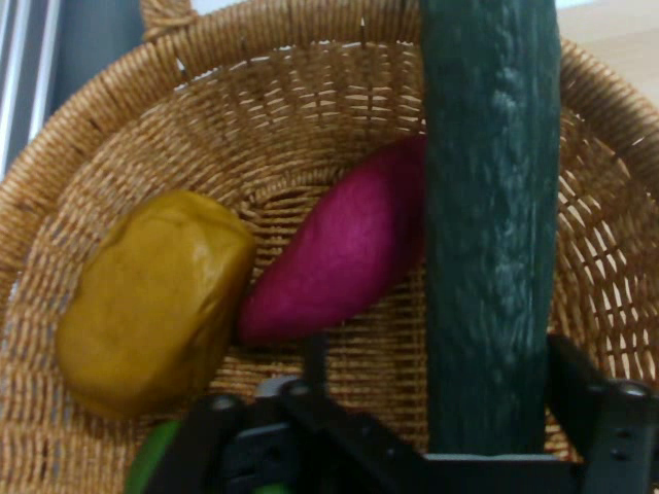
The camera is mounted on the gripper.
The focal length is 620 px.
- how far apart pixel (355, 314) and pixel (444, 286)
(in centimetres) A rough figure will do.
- 7 centimetres
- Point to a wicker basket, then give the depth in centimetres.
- (310, 93), 25 centimetres
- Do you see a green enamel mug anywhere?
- no
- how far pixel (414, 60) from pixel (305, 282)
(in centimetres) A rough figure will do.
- 9 centimetres
